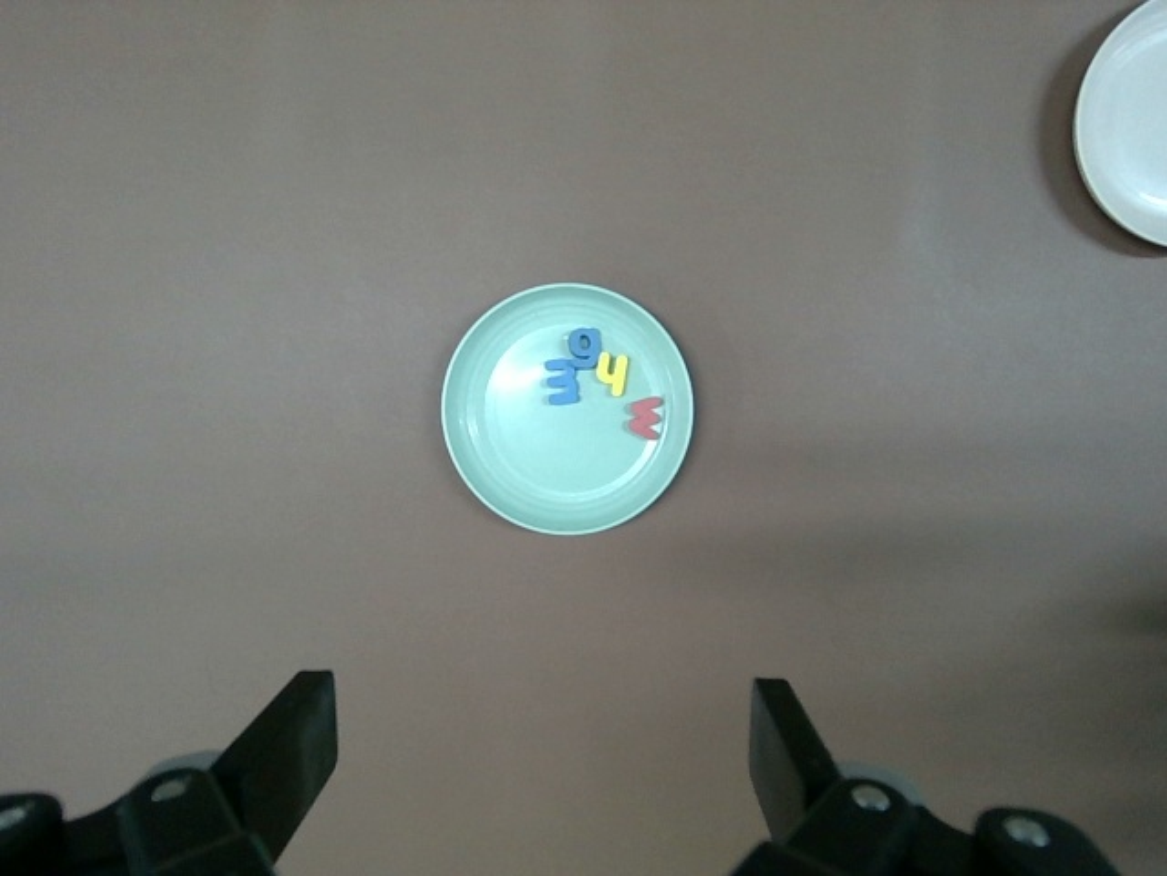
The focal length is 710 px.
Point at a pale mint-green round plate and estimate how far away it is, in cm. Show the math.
Pixel: (560, 469)
Endpoints: (567, 283), (567, 533)
Apparent size = 533 - 283 = 250 px
Real size: about 20.0 cm
Distance = focal length * real size / apparent size = 710 * 20.0 / 250 = 56.8 cm
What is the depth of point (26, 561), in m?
0.604
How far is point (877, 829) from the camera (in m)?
0.098
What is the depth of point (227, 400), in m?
0.591
